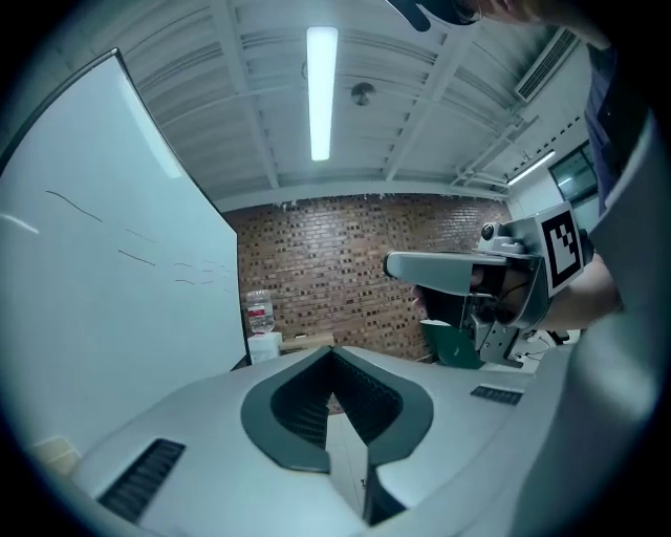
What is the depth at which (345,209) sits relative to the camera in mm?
2106

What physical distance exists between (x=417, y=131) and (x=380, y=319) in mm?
2318

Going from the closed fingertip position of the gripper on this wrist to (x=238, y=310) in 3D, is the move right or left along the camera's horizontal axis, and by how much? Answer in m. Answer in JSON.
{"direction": "left", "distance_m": 0.629}

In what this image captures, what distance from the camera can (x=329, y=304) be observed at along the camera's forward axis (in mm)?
1816

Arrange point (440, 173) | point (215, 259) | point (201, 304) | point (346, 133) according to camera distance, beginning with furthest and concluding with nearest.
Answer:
point (440, 173)
point (346, 133)
point (215, 259)
point (201, 304)

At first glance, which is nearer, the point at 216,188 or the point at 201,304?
the point at 201,304

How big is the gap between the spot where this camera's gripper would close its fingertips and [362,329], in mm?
1869

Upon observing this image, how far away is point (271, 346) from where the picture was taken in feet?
4.291

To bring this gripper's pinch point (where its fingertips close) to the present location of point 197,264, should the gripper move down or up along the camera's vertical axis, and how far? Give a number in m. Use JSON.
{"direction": "up", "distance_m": 0.043}

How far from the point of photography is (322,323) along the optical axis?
5.784 feet

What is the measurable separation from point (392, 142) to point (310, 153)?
1.123 m

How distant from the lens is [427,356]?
175.5 cm

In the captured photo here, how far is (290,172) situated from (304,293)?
5.663ft

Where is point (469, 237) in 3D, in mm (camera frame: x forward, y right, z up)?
(2218, 2407, 433)

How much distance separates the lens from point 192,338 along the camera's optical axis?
1.427ft

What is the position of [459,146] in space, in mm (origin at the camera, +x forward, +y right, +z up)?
(1719, 2017, 1819)

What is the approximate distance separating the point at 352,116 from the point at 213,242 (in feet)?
6.092

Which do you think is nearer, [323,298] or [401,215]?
[323,298]

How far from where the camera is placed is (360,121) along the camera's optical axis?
1.436 metres

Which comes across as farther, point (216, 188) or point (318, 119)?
point (216, 188)

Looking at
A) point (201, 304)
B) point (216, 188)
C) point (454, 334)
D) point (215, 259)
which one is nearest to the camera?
point (201, 304)

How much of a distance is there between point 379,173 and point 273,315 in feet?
8.534

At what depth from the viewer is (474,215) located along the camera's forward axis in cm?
235.4

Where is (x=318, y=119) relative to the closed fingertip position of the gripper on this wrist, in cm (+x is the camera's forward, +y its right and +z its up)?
(90.7, -10.8, 121.4)

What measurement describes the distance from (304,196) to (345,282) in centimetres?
130.0

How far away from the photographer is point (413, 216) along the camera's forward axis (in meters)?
2.185

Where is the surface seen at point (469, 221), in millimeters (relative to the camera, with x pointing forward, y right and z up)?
(2297, 2527, 742)
